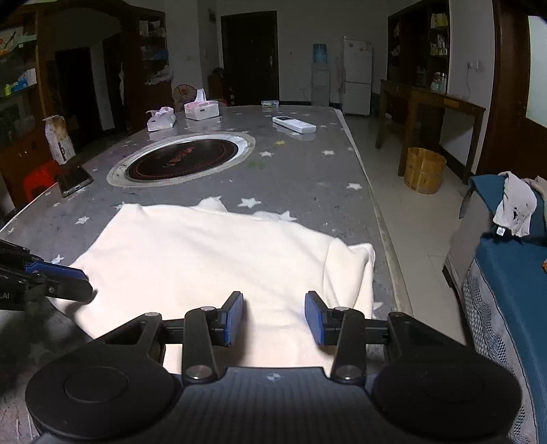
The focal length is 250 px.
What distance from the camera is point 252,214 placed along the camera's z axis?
285 millimetres

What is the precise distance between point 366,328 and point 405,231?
4.817ft

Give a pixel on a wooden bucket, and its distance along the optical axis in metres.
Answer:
(424,170), 1.601 metres

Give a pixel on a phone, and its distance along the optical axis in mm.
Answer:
[74,179], 418 mm

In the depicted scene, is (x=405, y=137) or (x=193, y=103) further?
(x=405, y=137)

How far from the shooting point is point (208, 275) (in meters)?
0.176

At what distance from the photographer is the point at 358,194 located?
317 mm

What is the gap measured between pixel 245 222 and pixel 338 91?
15.339 feet

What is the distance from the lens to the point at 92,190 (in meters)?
0.381

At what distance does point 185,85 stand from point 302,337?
446.7 centimetres

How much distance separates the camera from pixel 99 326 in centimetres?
14.5

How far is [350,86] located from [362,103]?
373 mm

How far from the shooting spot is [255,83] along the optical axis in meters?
4.149

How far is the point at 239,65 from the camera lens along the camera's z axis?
395.0cm

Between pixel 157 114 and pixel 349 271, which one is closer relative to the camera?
pixel 349 271

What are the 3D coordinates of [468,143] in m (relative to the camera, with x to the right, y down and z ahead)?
(1.831, -0.866, 1.737)

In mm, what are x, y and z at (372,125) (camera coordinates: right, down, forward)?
(1509, -1682, 3400)

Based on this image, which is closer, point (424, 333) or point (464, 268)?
point (424, 333)

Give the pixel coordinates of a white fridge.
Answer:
(357, 91)

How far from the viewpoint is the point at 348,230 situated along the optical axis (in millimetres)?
257
